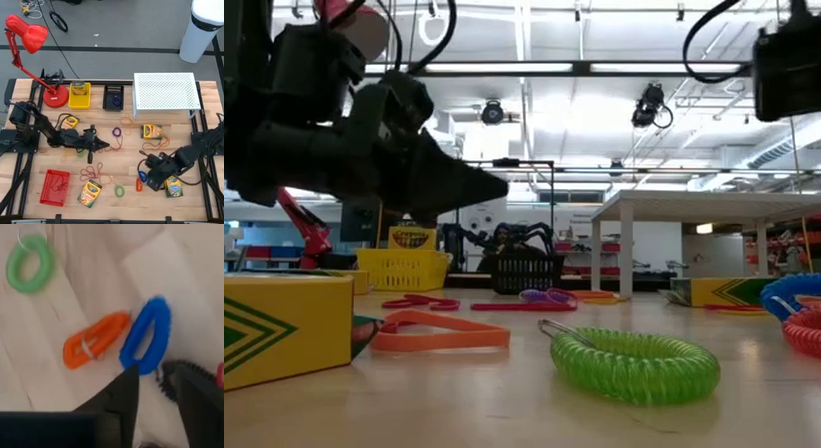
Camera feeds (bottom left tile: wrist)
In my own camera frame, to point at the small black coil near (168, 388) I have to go down.
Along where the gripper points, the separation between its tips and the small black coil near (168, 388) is 0.031 metres.
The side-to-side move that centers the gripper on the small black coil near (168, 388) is 0.009 metres right.
